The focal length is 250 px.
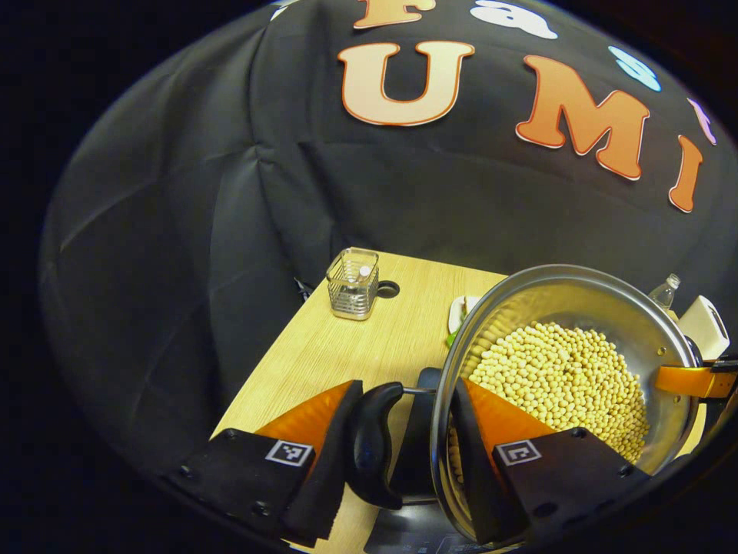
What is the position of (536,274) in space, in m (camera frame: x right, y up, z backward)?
(0.134, 0.003, -0.165)

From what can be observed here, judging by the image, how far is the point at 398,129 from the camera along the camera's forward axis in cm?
41.7

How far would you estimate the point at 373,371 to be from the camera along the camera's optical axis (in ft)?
1.008

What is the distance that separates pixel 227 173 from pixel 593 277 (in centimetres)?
77.8

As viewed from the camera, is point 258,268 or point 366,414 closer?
point 366,414

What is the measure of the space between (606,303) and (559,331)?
0.063 metres

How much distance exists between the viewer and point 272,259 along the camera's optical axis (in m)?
0.758

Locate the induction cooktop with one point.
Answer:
(415, 438)

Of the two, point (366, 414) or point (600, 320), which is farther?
point (600, 320)

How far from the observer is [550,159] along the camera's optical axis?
35.3 centimetres

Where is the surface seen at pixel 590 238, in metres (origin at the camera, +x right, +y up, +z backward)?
(0.550, 0.118, -0.424)

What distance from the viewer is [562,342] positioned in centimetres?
17.1

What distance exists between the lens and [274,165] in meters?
0.547

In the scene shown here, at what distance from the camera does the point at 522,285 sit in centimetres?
16.3

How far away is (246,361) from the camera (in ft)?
2.359

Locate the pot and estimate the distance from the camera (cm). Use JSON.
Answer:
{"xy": [564, 368], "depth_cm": 15.1}

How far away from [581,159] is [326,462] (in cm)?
64.2

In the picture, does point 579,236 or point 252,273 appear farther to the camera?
point 252,273

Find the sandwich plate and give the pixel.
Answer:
[455,314]

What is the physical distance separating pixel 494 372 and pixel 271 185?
2.249 ft
